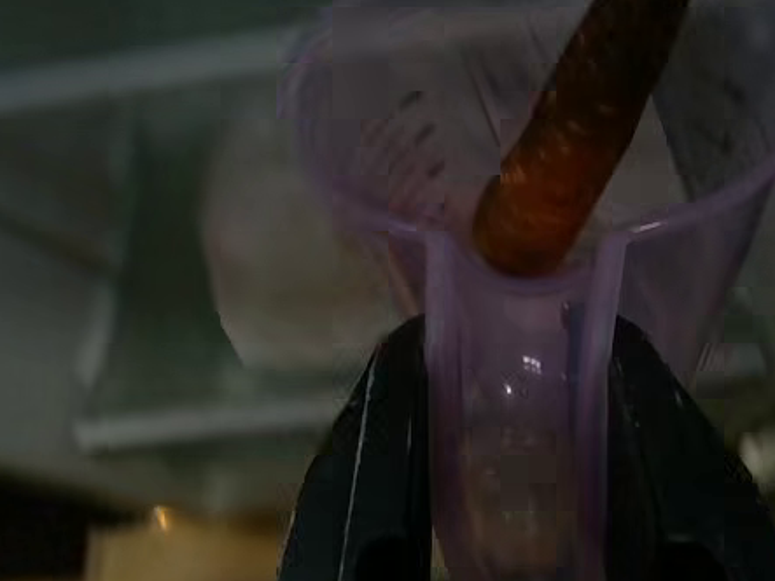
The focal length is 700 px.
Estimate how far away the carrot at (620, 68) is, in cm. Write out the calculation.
Real size: about 1.2 cm
Opposite edges: (571, 40), (651, 86)
Size in pixels = sqrt((651 - 571)^2 + (86 - 40)^2) = 92 px
Depth = focal length * real size / size in pixels = 700 * 1.2 / 92 = 9.1 cm
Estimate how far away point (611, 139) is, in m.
0.092
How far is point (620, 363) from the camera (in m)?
0.084
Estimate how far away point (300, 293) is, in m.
0.392
